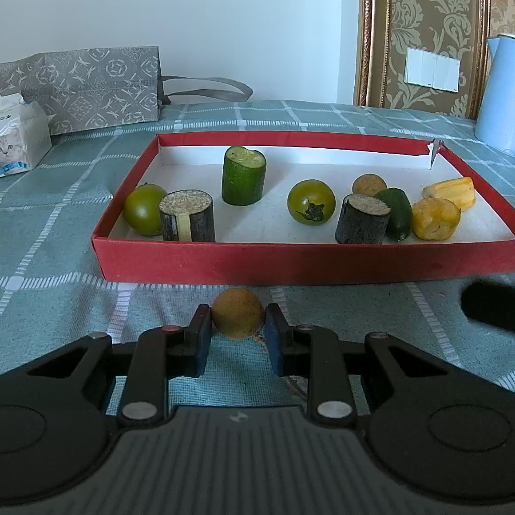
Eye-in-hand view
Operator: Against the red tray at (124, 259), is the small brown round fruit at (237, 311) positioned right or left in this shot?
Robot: Right.
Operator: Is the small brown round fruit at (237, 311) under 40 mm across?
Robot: Yep.
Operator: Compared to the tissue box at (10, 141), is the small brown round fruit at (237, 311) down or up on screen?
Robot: Down.
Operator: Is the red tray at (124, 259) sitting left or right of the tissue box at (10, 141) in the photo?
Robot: Right.
